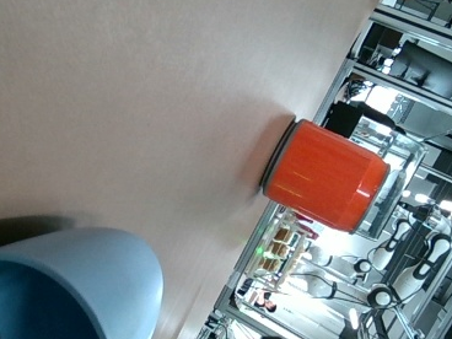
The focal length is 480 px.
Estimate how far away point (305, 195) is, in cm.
96.4
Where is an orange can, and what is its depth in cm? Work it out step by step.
Pixel: (321, 175)
Opposite edges: (305, 214), (343, 137)
Span in the image = √((343 - 305)² + (214 - 137)²) = 86 px
Actual span ≈ 17.4 cm
Depth = focal length × actual span / span in the image = 480 × 17.4 / 86 = 97.1 cm
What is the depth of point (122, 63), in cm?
22.0
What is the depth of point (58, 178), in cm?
21.9
